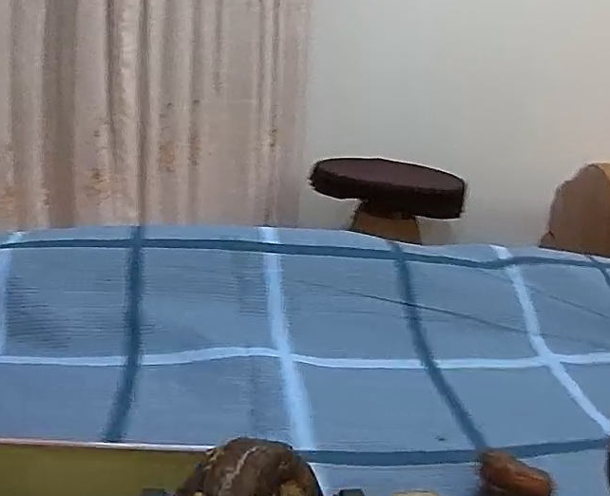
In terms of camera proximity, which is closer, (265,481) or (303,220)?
(265,481)

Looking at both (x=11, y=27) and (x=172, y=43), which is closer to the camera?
(x=11, y=27)

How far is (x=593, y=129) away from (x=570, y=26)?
1.556ft

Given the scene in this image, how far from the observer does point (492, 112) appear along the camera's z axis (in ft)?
8.21

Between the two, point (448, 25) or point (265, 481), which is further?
point (448, 25)

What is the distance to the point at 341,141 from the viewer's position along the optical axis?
269.3 centimetres

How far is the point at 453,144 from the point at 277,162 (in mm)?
800

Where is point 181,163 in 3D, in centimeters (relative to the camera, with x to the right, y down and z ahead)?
(-39.1, -28.0, 186.0)

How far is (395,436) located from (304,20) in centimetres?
247.5

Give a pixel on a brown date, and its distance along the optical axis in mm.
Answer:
(514, 479), 252 mm

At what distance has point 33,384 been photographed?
1.096ft

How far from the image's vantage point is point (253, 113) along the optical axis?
2272mm

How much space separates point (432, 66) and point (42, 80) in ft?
5.87

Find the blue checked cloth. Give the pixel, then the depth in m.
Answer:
[336,320], 0.424 m

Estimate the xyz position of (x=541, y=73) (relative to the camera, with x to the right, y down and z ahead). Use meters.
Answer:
(1.054, -0.811, 2.395)

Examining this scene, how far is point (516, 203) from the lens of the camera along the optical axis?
2569 millimetres

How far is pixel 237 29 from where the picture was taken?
2098 millimetres

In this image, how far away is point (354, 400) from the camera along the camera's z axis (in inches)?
13.73

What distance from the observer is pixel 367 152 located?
8.812 ft
